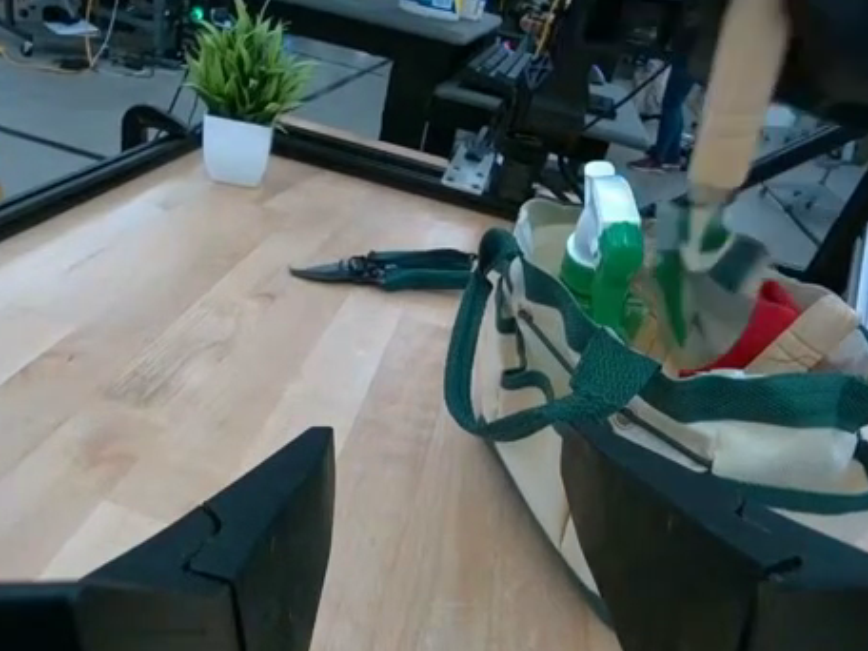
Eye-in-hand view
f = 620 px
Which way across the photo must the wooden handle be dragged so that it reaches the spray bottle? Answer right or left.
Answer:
left
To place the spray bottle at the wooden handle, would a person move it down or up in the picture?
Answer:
up
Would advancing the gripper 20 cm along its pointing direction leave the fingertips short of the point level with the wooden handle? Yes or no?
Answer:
no
